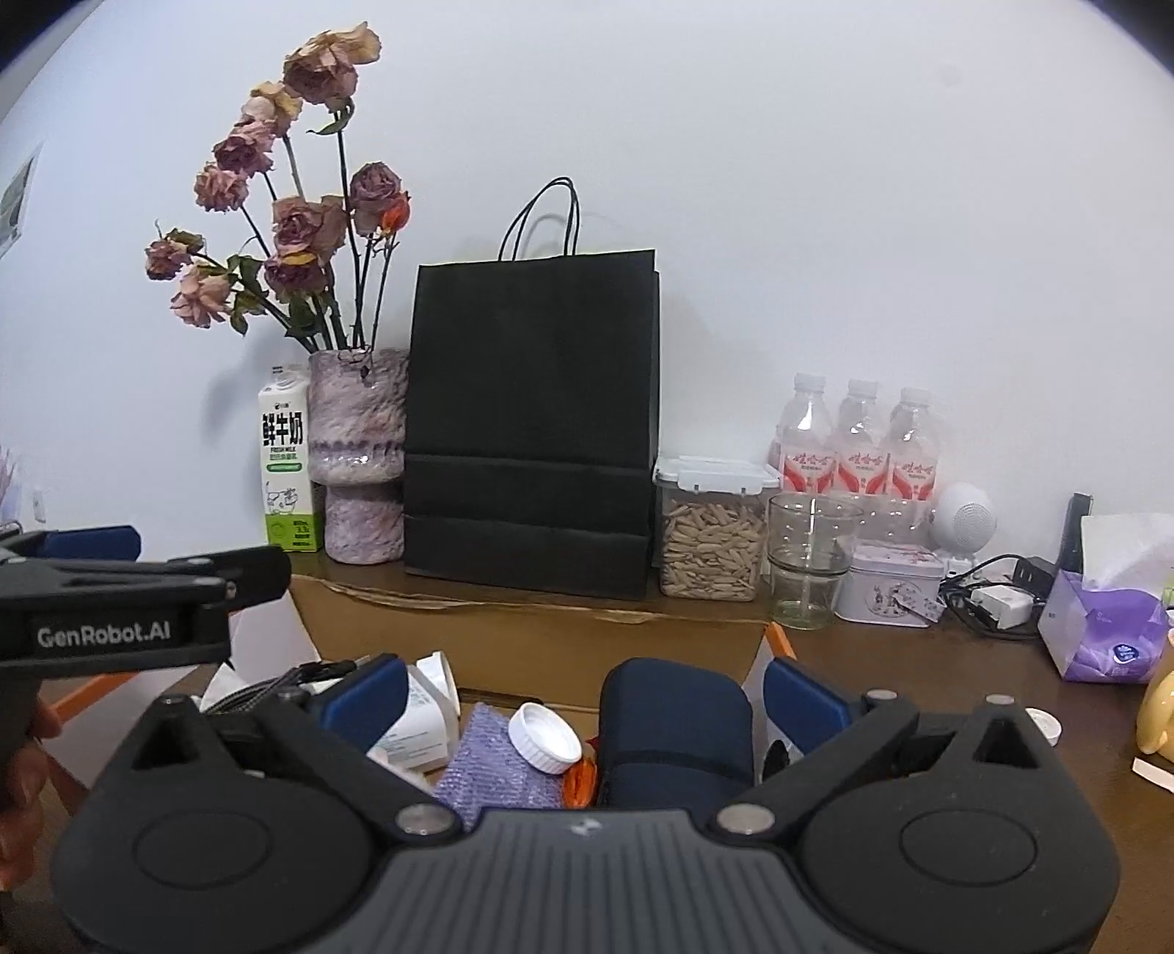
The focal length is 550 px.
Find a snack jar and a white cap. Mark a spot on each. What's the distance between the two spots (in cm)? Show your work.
Snack jar: pixel (711, 501), depth ≈ 49.1 cm
White cap: pixel (544, 740), depth ≈ 19.1 cm
Gap across the image ≈ 16.5 cm
Depth gap = 49.1 - 19.1 = 30.0 cm
Total distance = sqrt(gap across the image^2 + depth gap^2) = sqrt(16.5^2 + 30.0^2) = 34.2 cm
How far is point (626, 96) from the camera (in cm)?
49.5
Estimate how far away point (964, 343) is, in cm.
49.3
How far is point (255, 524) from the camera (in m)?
0.741
